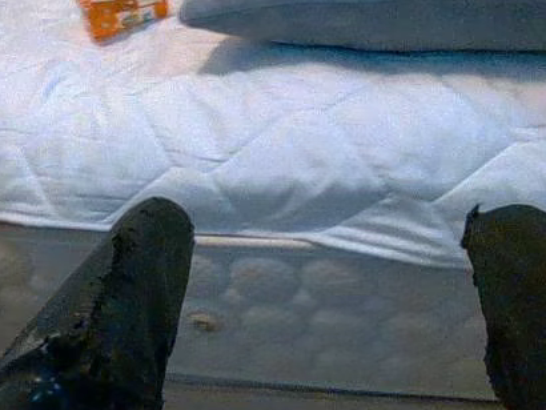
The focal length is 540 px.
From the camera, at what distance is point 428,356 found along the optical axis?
1.493 feet

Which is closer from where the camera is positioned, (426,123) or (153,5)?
(426,123)

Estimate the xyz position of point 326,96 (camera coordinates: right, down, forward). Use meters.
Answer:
(0.044, -0.088, 0.434)

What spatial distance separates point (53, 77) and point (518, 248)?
1.797 ft

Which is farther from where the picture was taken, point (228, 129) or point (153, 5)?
point (153, 5)

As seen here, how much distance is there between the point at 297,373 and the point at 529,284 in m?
0.451

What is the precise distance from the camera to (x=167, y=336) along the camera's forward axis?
85 millimetres

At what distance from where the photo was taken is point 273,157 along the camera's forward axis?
1.355ft

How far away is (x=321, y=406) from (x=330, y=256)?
211mm

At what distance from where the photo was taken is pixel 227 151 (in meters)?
0.426

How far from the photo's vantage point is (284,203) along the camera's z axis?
402mm

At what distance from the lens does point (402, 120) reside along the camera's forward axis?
403 millimetres

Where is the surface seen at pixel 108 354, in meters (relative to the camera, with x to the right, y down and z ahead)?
(-0.019, 0.018, 0.065)

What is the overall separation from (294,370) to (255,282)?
0.118 metres

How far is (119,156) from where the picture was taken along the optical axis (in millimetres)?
448

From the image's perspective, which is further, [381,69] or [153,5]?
[153,5]

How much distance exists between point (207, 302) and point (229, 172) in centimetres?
11.8

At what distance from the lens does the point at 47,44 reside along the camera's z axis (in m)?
0.617

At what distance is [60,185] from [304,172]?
203 mm

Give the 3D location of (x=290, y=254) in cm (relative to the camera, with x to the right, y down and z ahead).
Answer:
(1.4, 3.8, 41.6)

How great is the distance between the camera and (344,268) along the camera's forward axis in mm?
410
